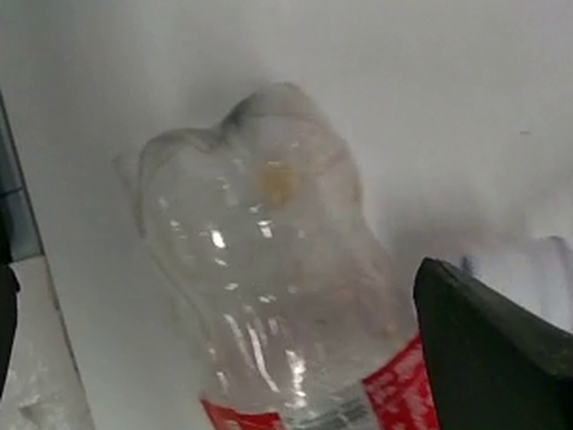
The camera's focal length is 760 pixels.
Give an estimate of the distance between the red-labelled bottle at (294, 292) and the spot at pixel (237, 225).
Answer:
20mm.
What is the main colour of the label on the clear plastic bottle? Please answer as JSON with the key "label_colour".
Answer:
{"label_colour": "red"}
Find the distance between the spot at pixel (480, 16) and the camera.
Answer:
223mm.
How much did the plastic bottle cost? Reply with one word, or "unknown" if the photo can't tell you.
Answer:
Unknown
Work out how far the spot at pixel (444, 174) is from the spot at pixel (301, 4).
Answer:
67mm.
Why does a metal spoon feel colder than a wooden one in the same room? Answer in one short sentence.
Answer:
Metal conducts heat away from your hand faster than wood does.
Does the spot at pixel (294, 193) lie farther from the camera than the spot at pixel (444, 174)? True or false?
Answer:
False.
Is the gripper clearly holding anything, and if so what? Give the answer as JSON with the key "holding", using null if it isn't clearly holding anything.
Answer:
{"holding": null}
